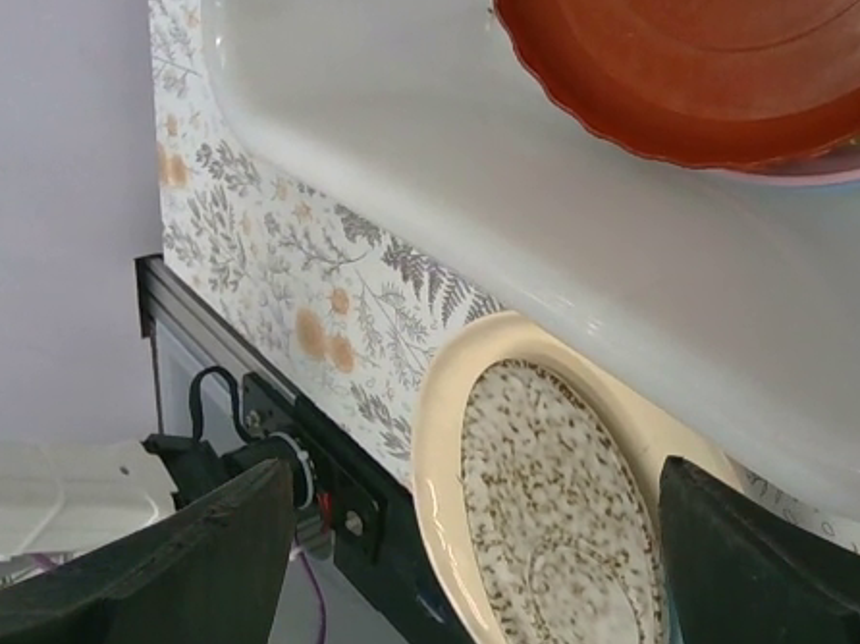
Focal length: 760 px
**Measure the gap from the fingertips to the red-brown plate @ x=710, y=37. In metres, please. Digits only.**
0.170

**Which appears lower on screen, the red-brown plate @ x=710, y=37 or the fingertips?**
the fingertips

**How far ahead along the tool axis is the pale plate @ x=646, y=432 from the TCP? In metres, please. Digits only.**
0.091

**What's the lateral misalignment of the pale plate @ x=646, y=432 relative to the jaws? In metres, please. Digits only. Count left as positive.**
-0.064

